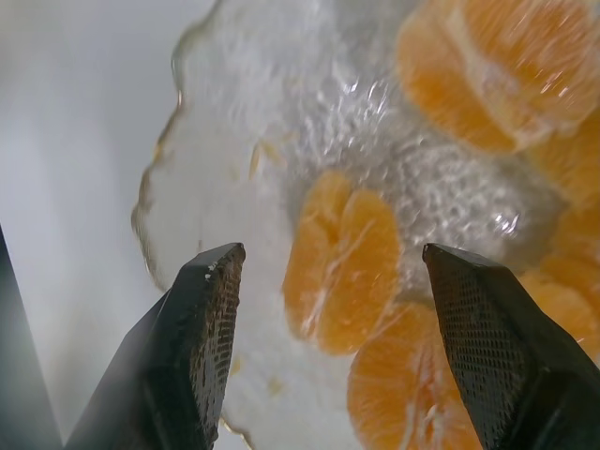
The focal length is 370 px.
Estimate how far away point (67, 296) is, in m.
0.222
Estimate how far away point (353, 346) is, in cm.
13.6
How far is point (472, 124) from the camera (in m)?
0.120
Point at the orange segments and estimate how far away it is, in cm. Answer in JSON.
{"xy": [343, 268], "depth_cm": 13.3}
